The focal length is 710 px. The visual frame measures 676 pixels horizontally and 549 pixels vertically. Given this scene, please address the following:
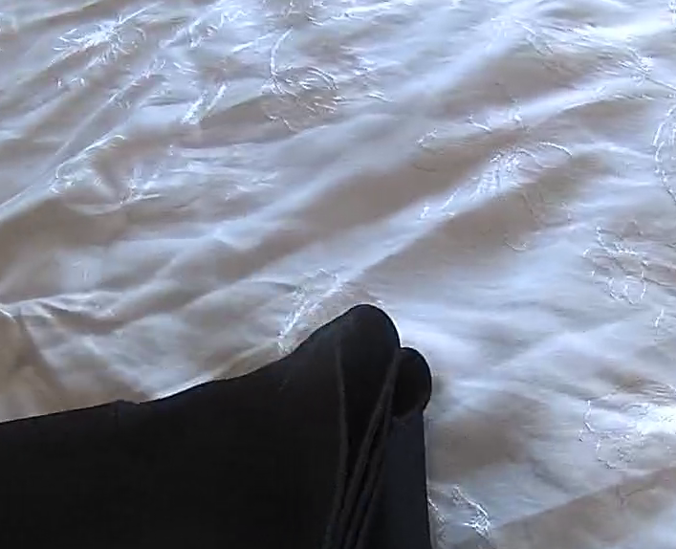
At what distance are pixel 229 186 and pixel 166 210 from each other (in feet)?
0.099

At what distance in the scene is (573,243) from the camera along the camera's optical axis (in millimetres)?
259

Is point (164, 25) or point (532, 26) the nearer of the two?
point (532, 26)

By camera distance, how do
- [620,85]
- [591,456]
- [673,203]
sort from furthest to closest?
1. [620,85]
2. [673,203]
3. [591,456]

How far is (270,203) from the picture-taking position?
0.303 meters

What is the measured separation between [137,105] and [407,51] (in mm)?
140

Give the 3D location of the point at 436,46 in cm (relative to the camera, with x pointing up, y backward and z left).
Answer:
(11.1, -33.1, -4.7)

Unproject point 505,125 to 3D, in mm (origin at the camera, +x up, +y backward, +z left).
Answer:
(65, -294, -70)

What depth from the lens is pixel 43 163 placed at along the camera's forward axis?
35.4cm

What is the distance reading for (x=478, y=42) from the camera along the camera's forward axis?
0.327 metres

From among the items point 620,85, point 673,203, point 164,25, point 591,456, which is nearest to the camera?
point 591,456

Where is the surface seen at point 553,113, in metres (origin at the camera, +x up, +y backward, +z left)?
(0.072, -0.294, -0.092)

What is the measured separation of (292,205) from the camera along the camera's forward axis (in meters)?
0.299

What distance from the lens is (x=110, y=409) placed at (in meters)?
0.229

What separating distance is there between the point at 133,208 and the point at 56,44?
0.574 ft

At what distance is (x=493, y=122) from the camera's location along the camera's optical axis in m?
0.296

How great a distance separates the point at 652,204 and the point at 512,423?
4.35 inches

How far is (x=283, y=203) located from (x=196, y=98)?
0.091 metres

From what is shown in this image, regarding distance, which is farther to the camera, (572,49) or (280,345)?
(572,49)

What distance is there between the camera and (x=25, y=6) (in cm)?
45.0

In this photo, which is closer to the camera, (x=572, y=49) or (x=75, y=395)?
(x=75, y=395)

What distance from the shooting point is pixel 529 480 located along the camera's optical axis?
21.3 cm

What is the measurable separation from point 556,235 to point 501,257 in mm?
24
